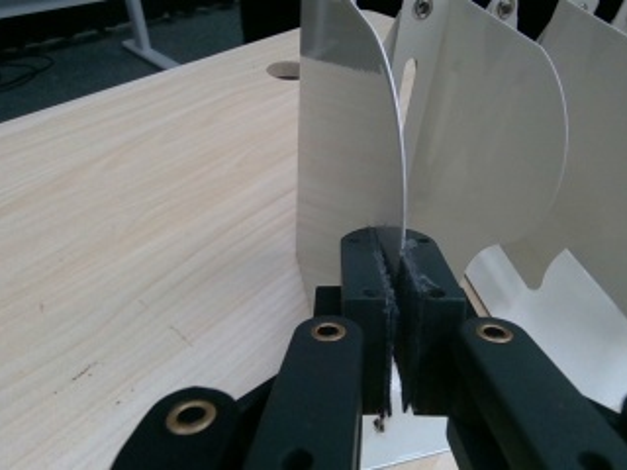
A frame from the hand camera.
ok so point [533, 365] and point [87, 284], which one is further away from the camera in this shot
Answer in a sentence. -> Measured from the camera, the farther of point [533, 365] and point [87, 284] is point [87, 284].
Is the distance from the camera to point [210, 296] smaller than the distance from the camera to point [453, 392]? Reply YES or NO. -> NO
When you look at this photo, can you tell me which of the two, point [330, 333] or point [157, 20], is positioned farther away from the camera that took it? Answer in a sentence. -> Comparing point [157, 20] and point [330, 333], the more distant object is point [157, 20].
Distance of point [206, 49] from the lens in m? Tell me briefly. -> By my estimate, point [206, 49] is 2.087 meters from the camera.
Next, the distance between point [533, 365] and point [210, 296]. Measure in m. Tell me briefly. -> The distance from point [533, 365] to point [210, 296] is 0.212 meters.
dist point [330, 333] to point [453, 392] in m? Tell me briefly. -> The distance separating point [330, 333] and point [453, 392] is roughly 0.027 meters.
